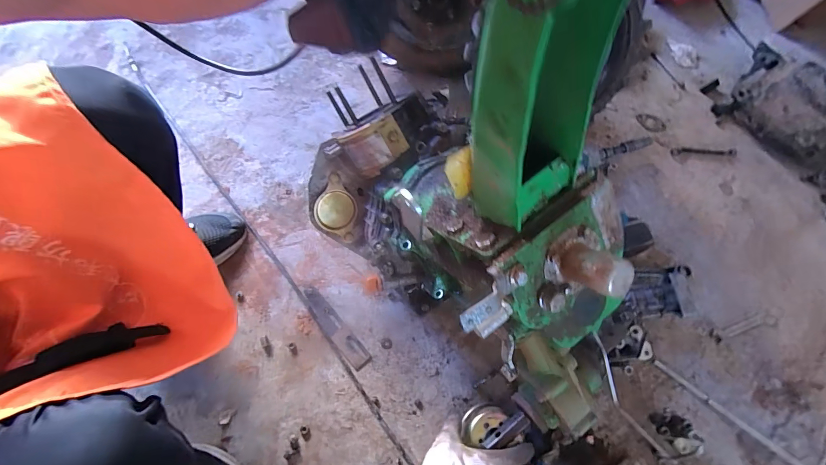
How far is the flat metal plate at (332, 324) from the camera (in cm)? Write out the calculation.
Edges: (304, 288), (365, 365)
Physical size parallel to the image plane ~ 18.2 cm
Apparent size = sqrt((365 - 304)**2 + (365 - 288)**2) = 98 px
Focal length ~ 360 px
Distance from the camera = focal length * physical size / apparent size = 360 * 18.2 / 98 = 66.9 cm
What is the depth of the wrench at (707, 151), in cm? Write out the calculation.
Edges: (669, 151), (737, 152)
Physical size parallel to the image plane ~ 15.6 cm
Apparent size = sqrt((737 - 669)**2 + (152 - 151)**2) = 68 px
Distance from the camera = focal length * physical size / apparent size = 360 * 15.6 / 68 = 82.6 cm
